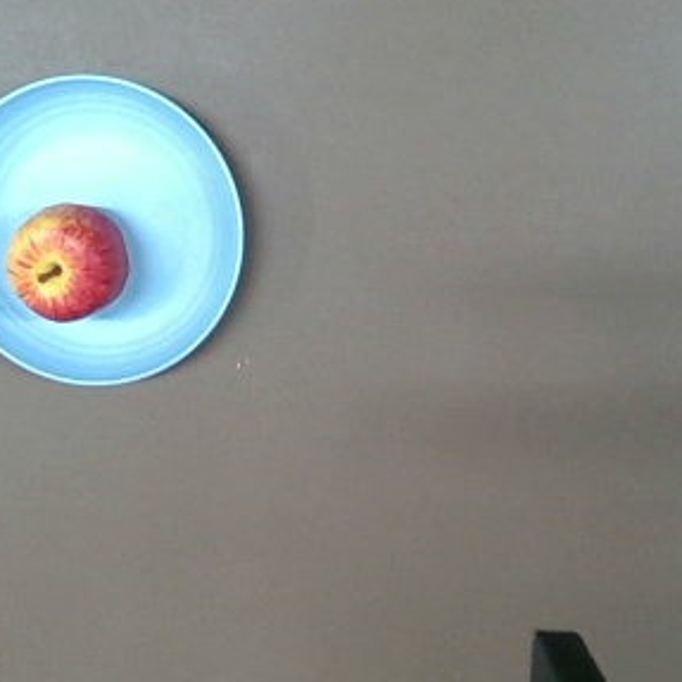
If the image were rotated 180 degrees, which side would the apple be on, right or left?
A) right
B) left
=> A
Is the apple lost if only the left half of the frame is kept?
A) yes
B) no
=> B
